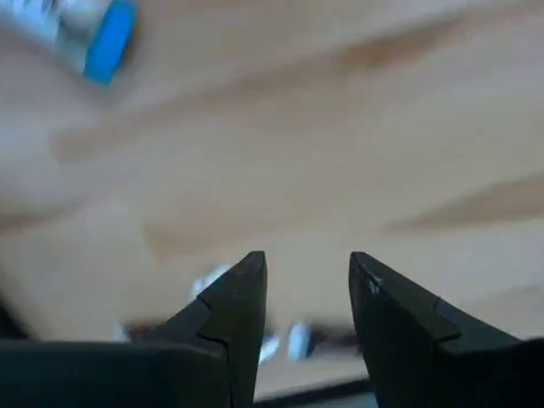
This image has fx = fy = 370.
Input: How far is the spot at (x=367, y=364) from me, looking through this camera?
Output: The depth is 4 inches.
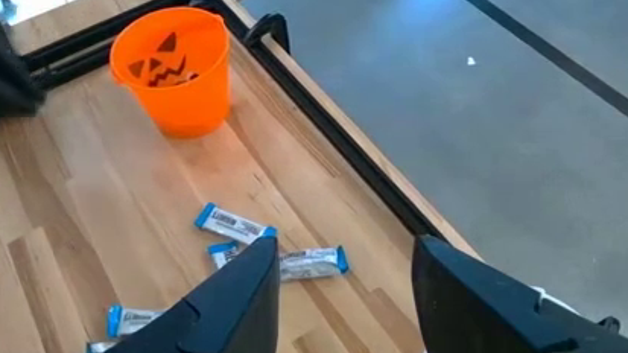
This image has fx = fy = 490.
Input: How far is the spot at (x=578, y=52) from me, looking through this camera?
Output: The depth is 77 inches.
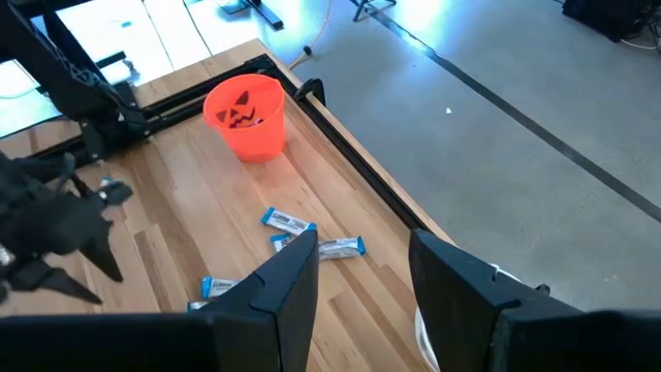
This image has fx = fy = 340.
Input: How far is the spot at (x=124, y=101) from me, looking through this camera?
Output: The depth is 29 inches.
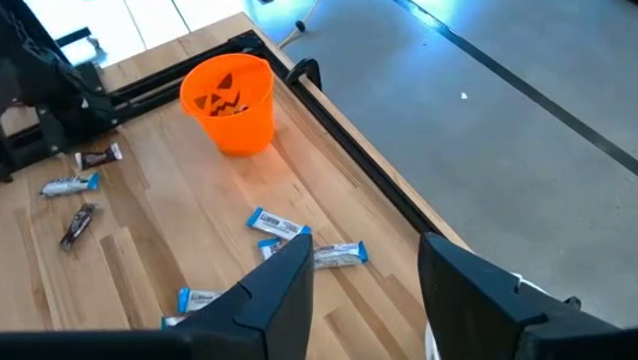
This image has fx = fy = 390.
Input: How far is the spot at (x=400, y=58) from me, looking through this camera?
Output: The depth is 83 inches.
